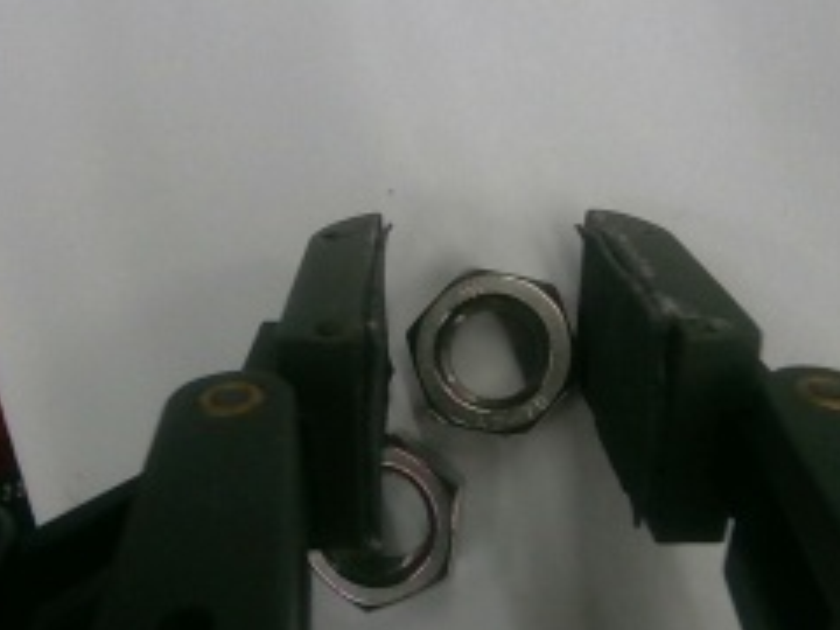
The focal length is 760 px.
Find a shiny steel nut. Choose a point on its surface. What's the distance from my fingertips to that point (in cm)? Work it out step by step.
Where the fingertips would meet: pixel (489, 344), depth: about 11.2 cm
Shiny steel nut: pixel (509, 295), depth: about 9.6 cm
Forward = object depth - fingertip depth = 9.6 - 11.2 = -1.6 cm
Right of the fingertips: about 0.1 cm
Down from the fingertips: about -0.7 cm
Distance = sqrt(forward^2 + right^2 + down^2) = sqrt((-1.6)^2 + 0.1^2 + (-0.7)^2) = 1.7 cm
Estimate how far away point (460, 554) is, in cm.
10.8
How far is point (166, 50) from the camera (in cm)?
12.2
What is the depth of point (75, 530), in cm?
6.5
